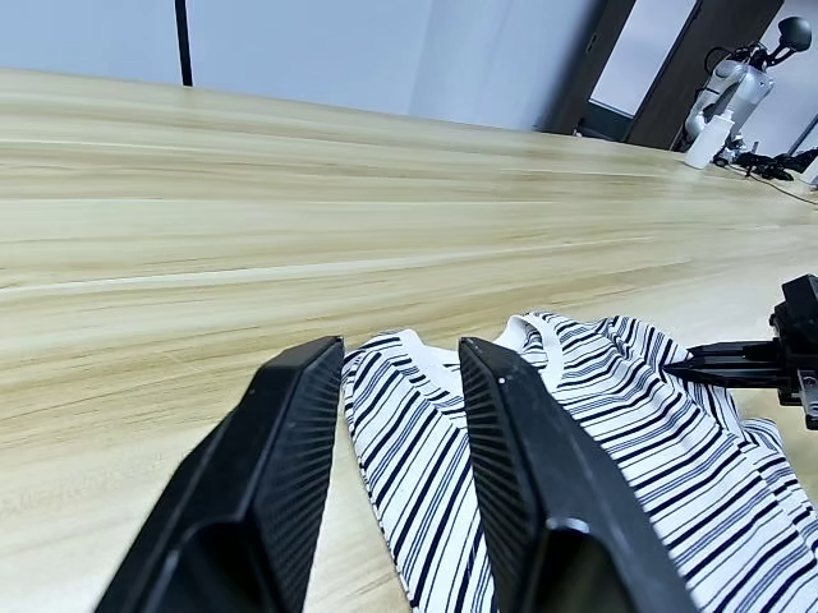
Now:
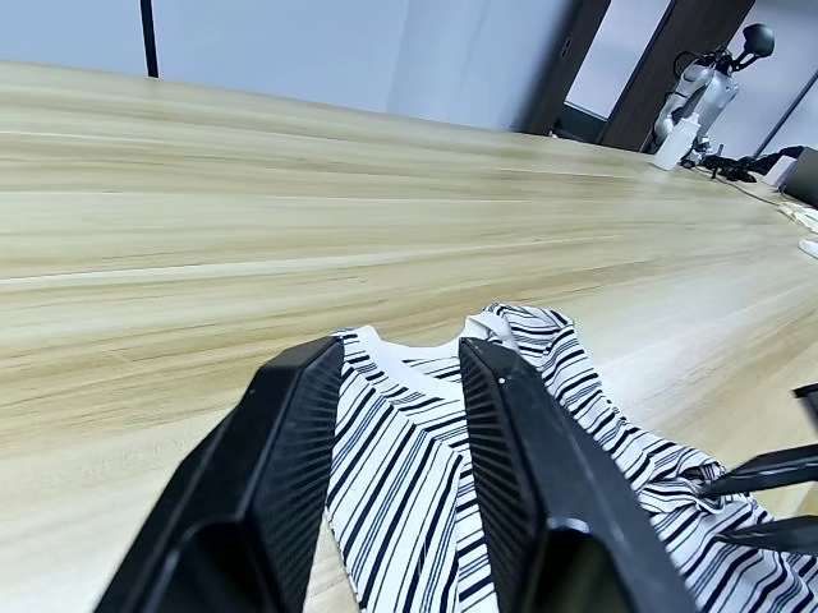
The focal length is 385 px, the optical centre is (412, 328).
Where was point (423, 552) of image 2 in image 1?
[473, 552]
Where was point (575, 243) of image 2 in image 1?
[607, 244]
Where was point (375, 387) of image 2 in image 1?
[419, 390]
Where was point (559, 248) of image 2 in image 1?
[591, 250]
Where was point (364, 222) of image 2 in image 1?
[396, 226]
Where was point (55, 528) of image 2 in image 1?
[119, 522]
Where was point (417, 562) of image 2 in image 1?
[467, 562]
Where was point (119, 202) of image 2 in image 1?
[165, 209]
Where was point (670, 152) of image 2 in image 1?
[702, 150]
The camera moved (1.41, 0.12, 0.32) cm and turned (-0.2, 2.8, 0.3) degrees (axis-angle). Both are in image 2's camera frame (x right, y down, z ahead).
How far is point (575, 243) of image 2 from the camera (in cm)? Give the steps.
In image 1: (607, 244)
Lens distortion: small
Without the rotation = (607, 244) rotated by (0.2, -2.8, -0.3) degrees = (584, 244)
Parallax in x = 584 - 575 = 9 px, too small to triangulate
Depth: about 59.1 cm
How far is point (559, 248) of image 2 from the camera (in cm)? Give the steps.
In image 1: (591, 250)
Lens distortion: small
Without the rotation = (591, 250) rotated by (0.2, -2.8, -0.3) degrees = (568, 249)
Parallax in x = 568 - 559 = 9 px, too small to triangulate
Depth: about 56.3 cm
